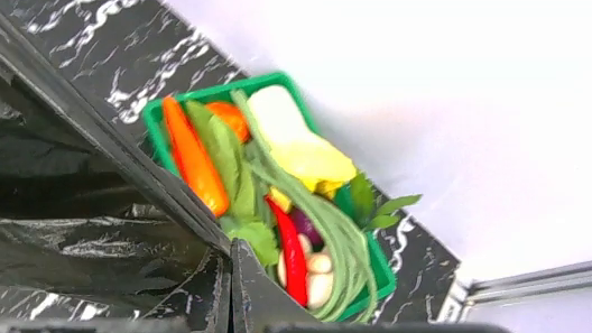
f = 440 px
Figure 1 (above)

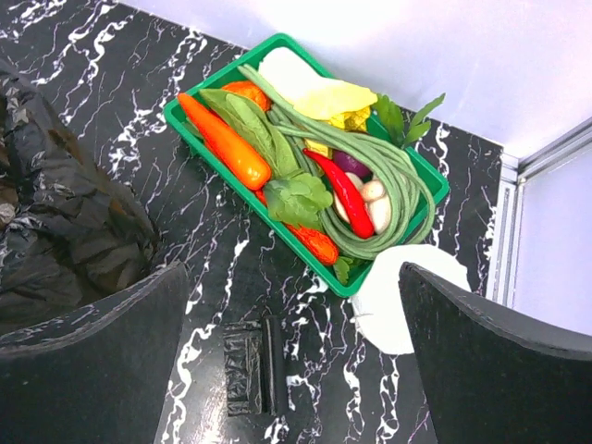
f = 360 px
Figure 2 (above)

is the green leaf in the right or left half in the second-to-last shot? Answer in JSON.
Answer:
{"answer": "right"}
